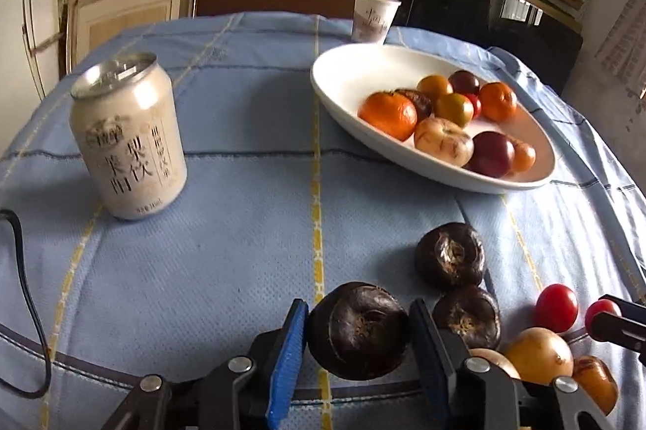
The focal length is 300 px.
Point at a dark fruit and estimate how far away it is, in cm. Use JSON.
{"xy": [357, 329], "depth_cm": 11.1}
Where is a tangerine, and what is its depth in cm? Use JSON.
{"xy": [391, 113], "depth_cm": 20.6}
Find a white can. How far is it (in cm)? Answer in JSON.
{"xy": [124, 122], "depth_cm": 10.7}
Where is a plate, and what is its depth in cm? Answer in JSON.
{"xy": [346, 73], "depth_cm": 28.7}
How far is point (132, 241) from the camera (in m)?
0.148
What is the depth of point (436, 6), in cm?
94.7
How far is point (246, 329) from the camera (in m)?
0.137
